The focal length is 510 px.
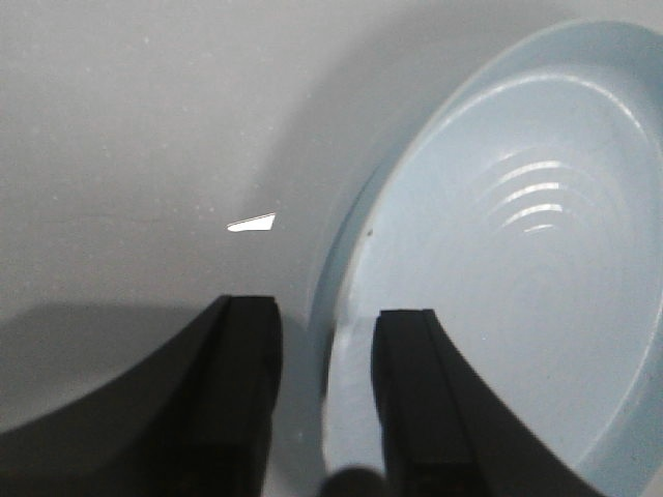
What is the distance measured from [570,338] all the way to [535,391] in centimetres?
2.3

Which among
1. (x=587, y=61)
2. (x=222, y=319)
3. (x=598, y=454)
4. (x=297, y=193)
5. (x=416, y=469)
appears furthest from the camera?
(x=598, y=454)

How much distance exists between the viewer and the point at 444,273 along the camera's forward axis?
0.147m

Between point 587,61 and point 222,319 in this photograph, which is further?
point 587,61

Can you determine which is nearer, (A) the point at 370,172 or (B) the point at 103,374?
(B) the point at 103,374

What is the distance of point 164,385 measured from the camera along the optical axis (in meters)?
0.079

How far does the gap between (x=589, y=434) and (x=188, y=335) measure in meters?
0.173

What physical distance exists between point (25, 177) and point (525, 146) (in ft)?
0.423

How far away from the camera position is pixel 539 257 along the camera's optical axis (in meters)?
0.164

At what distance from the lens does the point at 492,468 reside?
69 millimetres

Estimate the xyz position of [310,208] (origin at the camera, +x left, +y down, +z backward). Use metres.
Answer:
(0.006, -0.004, -0.127)

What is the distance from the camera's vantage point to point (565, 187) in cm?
16.3

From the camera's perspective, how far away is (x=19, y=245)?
97 mm

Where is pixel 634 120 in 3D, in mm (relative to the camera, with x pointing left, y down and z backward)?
(-101, -35, -171)

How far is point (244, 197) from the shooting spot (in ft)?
0.386

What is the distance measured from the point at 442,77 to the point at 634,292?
0.393 feet

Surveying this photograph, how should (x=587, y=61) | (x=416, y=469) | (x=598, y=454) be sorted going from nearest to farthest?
(x=416, y=469) < (x=587, y=61) < (x=598, y=454)

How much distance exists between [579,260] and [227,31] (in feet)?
0.443

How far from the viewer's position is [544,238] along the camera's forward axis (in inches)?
6.42

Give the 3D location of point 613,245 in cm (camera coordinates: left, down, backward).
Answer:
(-9.9, 0.7, -18.1)

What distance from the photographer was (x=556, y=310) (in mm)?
173

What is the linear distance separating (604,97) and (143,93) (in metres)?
0.139

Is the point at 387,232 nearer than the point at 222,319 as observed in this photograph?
No
